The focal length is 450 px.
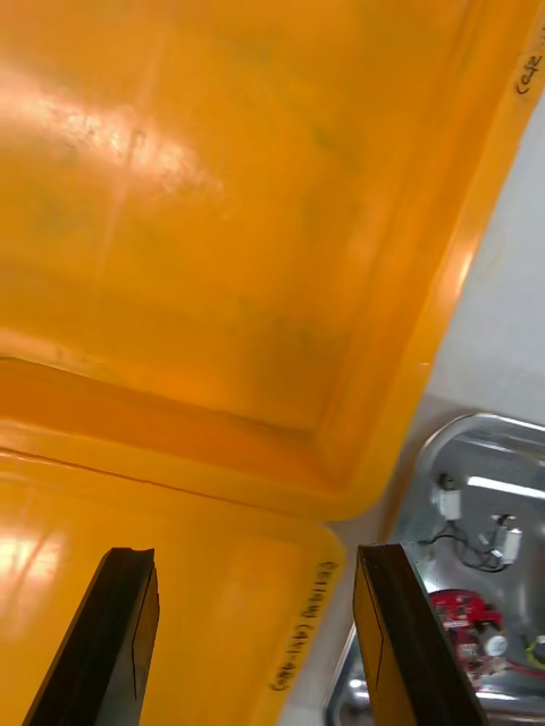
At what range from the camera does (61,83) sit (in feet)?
0.733

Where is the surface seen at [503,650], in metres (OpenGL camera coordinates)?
(0.173, -0.214, -0.316)

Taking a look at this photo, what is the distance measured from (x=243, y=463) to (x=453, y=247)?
0.466ft

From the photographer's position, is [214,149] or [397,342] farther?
[214,149]

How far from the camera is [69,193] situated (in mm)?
235

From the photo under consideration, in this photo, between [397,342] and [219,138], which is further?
[219,138]

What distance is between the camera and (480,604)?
32.9cm

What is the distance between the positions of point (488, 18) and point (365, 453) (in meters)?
0.228

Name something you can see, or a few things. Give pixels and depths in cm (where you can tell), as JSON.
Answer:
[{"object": "board", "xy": [468, 617], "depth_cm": 32.6}, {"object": "tray", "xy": [453, 447]}]

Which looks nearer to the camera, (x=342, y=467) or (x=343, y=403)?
(x=342, y=467)

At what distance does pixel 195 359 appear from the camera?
26.4cm

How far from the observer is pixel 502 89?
192mm

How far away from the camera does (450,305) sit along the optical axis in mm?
206

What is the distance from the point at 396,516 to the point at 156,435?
6.76 inches

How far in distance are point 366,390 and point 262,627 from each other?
140 mm

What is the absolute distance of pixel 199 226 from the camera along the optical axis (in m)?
0.248

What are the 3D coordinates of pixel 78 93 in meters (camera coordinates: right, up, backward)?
(-0.093, 0.132, -0.226)

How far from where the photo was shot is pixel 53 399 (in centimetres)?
22.5
